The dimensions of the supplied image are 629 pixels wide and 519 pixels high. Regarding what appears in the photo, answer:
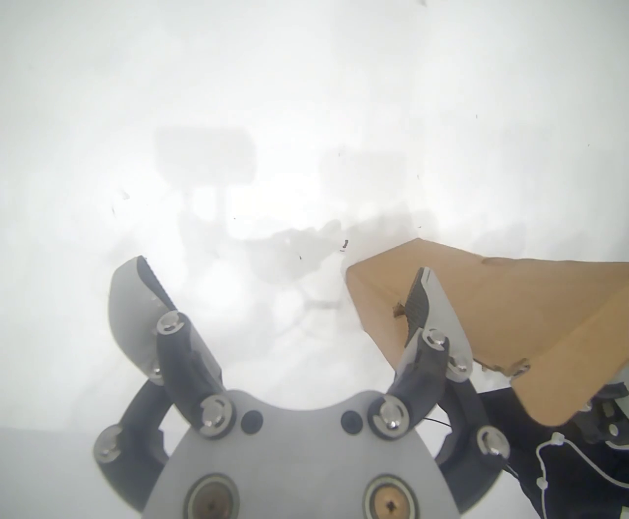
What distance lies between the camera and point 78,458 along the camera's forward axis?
0.238 meters

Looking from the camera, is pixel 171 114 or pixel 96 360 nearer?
pixel 171 114

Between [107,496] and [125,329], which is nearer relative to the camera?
[125,329]

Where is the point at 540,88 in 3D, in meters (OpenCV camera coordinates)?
(0.238, -0.173, 0.211)

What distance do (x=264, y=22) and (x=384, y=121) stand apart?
4.66 inches

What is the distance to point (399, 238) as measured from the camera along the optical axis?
229mm

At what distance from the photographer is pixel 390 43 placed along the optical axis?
0.180 metres

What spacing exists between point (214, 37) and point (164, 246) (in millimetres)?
163

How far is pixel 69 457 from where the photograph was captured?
0.771 feet

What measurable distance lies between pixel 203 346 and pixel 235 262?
0.133 m

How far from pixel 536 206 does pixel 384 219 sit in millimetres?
188

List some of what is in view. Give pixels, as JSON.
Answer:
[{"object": "carton", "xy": [491, 304]}]

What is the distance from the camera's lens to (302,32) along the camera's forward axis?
0.554ft

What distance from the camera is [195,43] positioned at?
0.524 ft

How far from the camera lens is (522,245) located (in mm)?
259

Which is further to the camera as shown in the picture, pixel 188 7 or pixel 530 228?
pixel 530 228

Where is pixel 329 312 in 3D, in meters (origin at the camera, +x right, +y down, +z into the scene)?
(0.024, 0.054, 0.238)

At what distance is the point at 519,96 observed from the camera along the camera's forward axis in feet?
0.688
